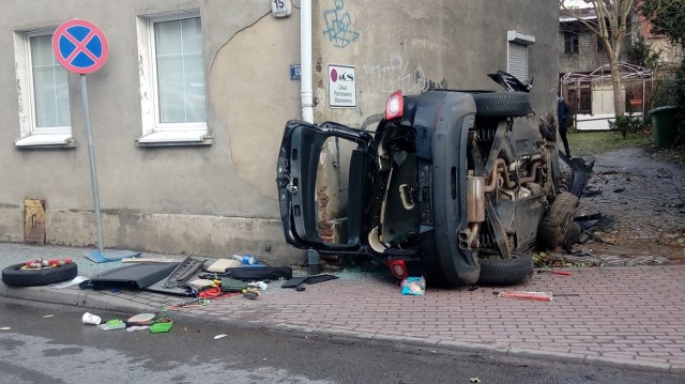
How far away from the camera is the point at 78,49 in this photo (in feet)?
27.1

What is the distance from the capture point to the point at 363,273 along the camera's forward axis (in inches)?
300

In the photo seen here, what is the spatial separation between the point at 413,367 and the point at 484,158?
2797 millimetres

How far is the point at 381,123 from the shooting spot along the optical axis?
6719 mm

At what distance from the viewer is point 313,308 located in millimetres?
6254

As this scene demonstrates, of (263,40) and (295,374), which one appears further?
(263,40)

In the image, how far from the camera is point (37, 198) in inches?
394

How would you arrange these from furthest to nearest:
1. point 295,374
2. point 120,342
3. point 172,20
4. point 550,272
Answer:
point 172,20
point 550,272
point 120,342
point 295,374

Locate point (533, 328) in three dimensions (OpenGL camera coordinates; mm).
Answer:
(1543, -1107, -5312)

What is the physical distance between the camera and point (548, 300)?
6168 mm

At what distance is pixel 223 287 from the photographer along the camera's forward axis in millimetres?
6965

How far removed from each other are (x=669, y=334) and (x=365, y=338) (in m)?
2.36

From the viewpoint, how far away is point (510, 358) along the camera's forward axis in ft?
15.6

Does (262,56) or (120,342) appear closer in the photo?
(120,342)

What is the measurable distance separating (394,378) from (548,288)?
2770 mm

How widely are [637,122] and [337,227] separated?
18433 millimetres

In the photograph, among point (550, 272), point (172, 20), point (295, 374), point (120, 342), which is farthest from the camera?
point (172, 20)

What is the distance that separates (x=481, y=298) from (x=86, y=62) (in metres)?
5.67

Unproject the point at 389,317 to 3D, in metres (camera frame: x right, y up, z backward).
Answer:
(0.41, -1.11, -5.84)

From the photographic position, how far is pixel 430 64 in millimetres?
9328

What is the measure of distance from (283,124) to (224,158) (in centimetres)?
98

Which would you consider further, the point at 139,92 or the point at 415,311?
the point at 139,92

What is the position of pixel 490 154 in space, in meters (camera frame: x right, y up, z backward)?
(1.52, 0.38, -6.73)
